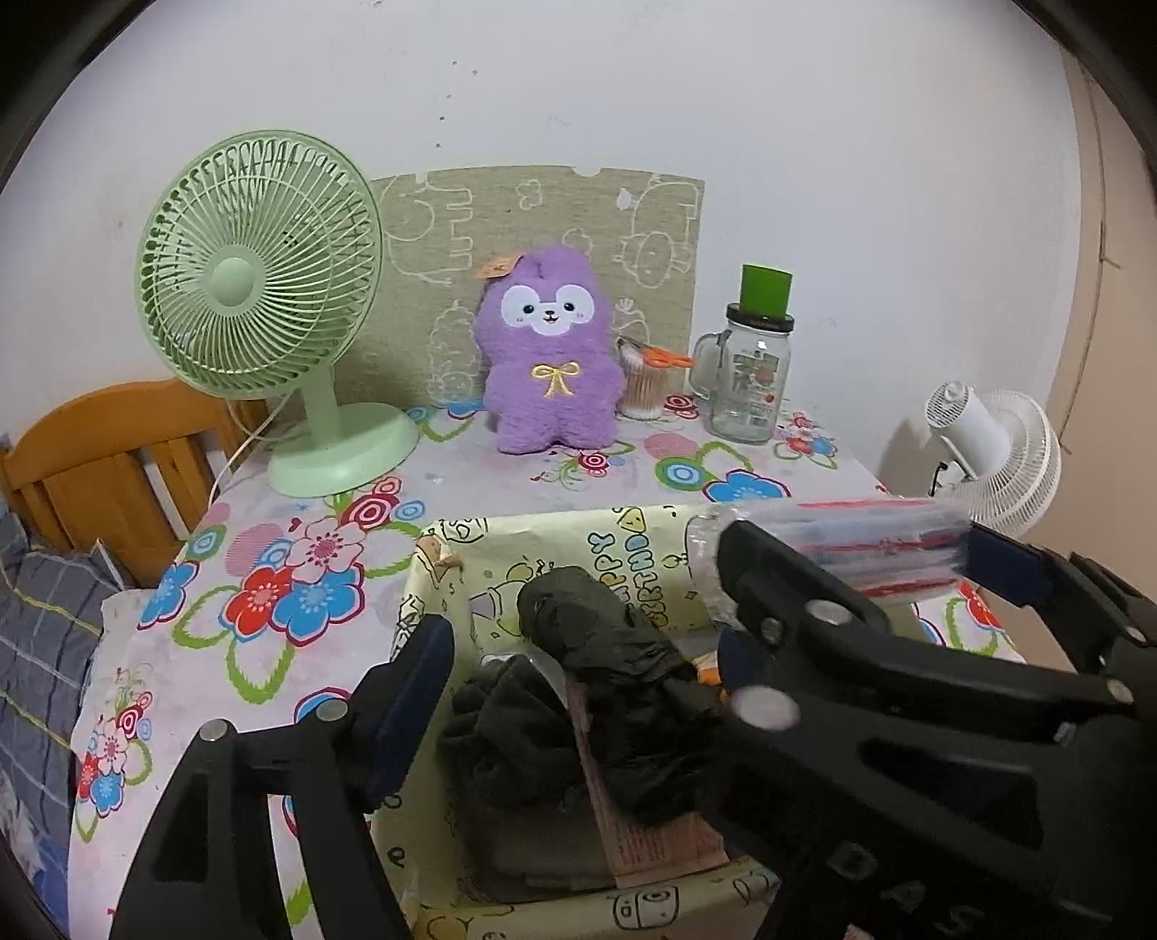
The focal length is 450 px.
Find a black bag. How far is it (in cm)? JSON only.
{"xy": [615, 672], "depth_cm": 13.7}
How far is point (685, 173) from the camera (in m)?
0.399
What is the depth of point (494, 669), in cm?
15.0
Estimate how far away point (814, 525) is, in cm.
10.6
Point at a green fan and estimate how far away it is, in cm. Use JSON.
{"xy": [260, 289], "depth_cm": 21.6}
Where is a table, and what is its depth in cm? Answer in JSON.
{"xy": [304, 578], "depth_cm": 27.7}
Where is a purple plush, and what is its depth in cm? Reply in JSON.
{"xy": [549, 361], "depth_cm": 39.3}
